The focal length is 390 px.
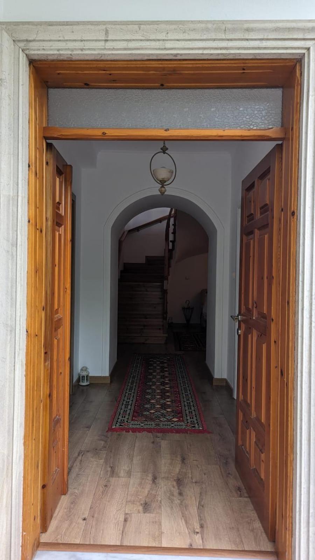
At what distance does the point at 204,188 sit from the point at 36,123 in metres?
3.57

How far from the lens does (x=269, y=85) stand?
191cm

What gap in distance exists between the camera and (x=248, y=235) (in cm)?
278

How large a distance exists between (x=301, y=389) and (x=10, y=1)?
2179 millimetres

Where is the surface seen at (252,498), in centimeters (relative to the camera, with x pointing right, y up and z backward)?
(60, -139, -246)

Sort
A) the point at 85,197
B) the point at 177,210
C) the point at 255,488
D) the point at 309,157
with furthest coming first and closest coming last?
the point at 177,210 > the point at 85,197 > the point at 255,488 > the point at 309,157

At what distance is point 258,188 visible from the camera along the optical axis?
247cm

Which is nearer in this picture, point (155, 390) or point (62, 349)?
point (62, 349)

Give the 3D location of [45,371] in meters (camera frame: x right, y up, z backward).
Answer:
(-0.59, -0.48, -2.06)

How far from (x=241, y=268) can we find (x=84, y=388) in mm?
2983

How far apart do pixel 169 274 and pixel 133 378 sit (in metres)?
5.93

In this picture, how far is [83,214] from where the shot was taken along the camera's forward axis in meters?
5.19

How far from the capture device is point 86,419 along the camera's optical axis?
393 cm

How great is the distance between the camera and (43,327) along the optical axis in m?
2.01

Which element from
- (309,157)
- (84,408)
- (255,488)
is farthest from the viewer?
(84,408)

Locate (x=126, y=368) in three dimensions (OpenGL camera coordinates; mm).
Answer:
(-486, -1386, -6105)

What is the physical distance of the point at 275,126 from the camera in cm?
192

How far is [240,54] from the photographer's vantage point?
5.66ft

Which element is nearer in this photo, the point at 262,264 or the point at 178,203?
the point at 262,264

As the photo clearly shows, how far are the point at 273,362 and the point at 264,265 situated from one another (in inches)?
22.8

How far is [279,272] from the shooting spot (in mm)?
2016

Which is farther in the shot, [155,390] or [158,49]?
[155,390]

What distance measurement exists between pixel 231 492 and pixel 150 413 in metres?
1.65
